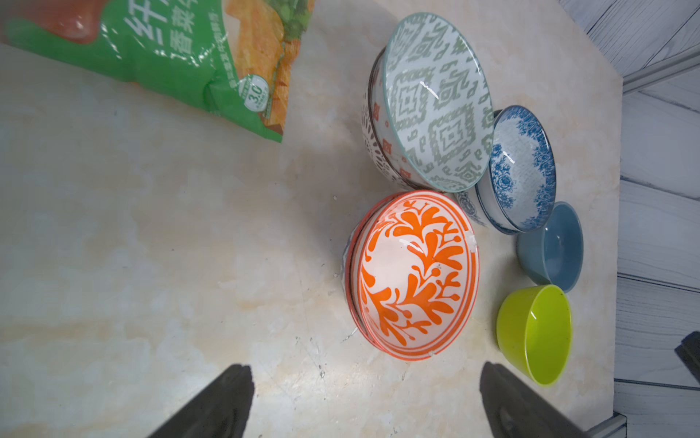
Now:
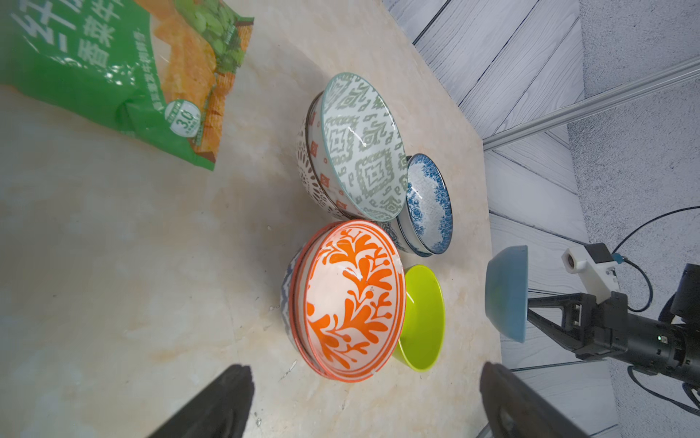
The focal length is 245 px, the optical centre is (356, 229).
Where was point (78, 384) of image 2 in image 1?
[190, 317]
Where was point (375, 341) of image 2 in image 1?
[438, 322]
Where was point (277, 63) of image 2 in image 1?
[345, 19]
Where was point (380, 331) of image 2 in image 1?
[445, 313]
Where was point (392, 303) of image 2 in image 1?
[461, 285]
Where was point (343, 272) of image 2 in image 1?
[408, 246]
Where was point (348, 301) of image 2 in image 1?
[411, 277]
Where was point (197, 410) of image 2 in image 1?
on the gripper
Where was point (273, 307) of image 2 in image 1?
[337, 275]
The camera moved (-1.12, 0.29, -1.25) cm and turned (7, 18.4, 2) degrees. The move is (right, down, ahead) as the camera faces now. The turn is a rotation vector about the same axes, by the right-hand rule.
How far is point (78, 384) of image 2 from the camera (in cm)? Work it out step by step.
Same point in image 1: (190, 317)
Lens distortion: small, but non-square pixels can throw off triangulation
Depth by eye ≈ 12.7 cm
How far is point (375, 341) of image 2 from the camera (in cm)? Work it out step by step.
Same point in image 1: (438, 322)
Lens distortion: small, but non-square pixels can throw off triangulation
Depth by eye ≈ 21.6 cm
